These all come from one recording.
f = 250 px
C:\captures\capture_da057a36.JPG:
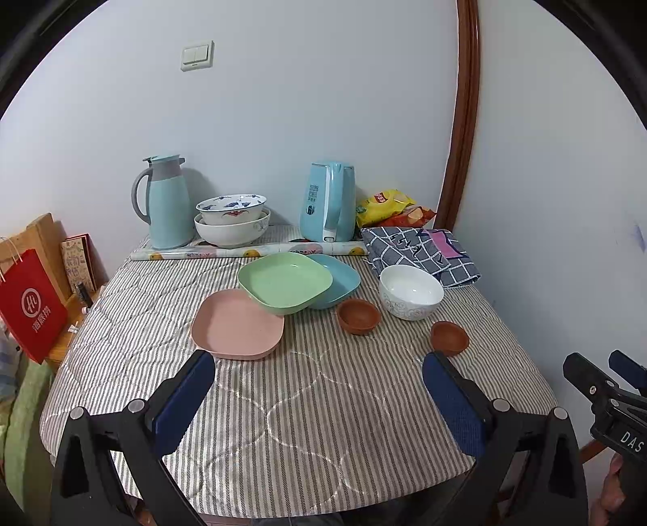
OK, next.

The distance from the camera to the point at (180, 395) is 0.073m.
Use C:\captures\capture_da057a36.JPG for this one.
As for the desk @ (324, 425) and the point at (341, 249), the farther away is the point at (341, 249).
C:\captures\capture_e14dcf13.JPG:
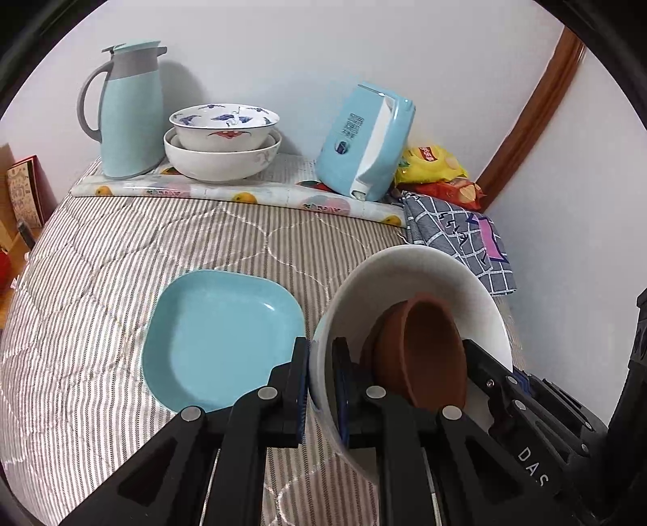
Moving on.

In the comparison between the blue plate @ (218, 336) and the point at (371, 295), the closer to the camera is the point at (371, 295).
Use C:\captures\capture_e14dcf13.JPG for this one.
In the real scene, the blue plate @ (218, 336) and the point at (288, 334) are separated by 0.069m, point to point.
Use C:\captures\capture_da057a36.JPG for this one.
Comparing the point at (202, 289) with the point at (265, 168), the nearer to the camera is the point at (202, 289).
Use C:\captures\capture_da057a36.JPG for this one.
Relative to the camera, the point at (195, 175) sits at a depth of 0.595m.
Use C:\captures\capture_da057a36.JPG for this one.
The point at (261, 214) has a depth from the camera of 0.611m.
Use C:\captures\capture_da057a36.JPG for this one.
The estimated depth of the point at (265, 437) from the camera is 0.246m.
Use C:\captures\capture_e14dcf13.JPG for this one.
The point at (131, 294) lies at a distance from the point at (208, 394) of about 0.146m.
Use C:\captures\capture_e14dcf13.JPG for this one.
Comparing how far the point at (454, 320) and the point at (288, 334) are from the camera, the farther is the point at (288, 334).
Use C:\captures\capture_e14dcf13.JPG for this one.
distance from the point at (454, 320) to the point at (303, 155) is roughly 0.473m
